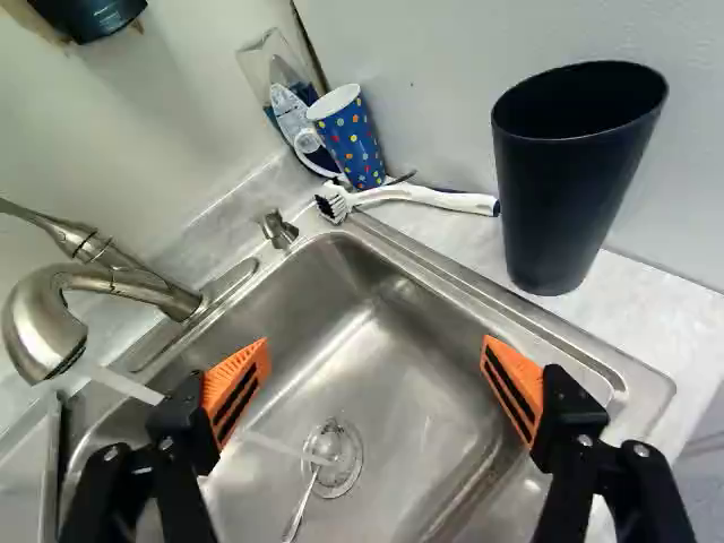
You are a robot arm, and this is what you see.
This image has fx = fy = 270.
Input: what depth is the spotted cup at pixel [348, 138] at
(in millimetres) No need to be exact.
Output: About 395 mm
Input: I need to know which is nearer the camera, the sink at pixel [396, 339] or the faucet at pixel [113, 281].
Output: The faucet
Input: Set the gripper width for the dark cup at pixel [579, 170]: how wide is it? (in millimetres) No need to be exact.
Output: About 92 mm
